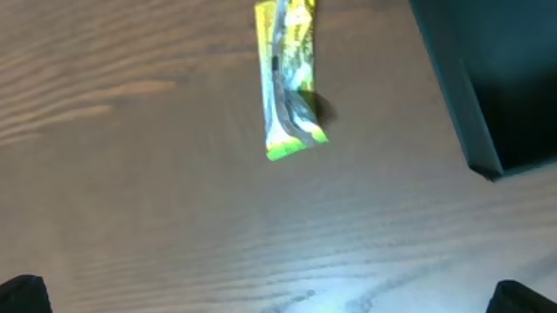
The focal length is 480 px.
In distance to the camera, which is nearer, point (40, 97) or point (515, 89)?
point (515, 89)

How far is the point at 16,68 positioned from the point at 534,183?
0.42 metres

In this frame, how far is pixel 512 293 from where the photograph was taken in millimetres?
89

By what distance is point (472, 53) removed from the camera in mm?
321

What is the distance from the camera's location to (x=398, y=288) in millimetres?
344

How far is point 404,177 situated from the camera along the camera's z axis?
0.34 m

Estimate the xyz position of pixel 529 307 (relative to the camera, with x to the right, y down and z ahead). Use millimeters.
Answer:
(43, 26, 83)

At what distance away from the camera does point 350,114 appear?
0.34 m

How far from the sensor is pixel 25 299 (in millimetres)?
87

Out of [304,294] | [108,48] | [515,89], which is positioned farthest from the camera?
[108,48]

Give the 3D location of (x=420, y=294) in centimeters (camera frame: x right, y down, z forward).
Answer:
(9.9, 9.7, 34.0)

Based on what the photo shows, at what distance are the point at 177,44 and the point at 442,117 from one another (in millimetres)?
208

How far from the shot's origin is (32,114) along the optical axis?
40.9 centimetres

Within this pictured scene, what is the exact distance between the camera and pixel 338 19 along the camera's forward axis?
344mm

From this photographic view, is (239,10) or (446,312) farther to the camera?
(239,10)

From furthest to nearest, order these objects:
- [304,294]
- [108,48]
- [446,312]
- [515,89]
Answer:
[108,48], [304,294], [446,312], [515,89]

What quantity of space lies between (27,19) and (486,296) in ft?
1.41

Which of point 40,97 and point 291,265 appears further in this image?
point 40,97

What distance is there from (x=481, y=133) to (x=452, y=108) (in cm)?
6.8

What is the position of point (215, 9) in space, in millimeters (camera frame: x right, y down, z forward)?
(-49, -115, 365)

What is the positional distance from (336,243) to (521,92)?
0.16m

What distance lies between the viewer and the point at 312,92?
348mm

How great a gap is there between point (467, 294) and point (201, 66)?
25.5 centimetres
